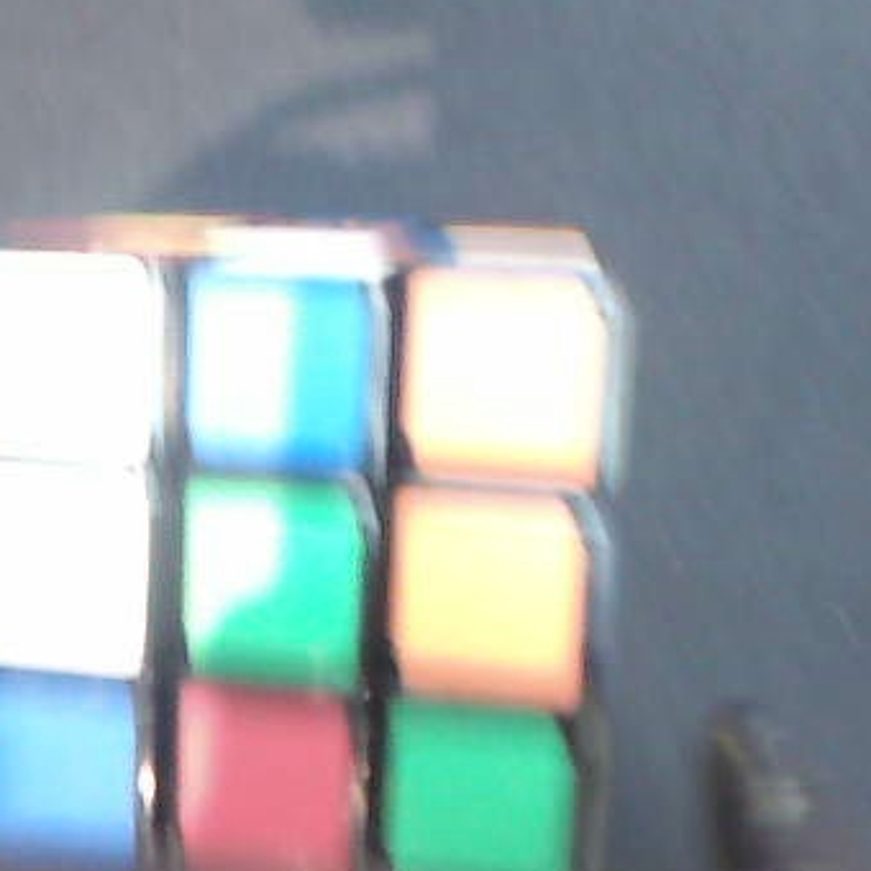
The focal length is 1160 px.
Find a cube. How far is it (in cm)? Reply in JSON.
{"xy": [62, 531], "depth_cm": 10.6}
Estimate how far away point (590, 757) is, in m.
0.162
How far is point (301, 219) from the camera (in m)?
0.158
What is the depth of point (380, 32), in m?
0.154
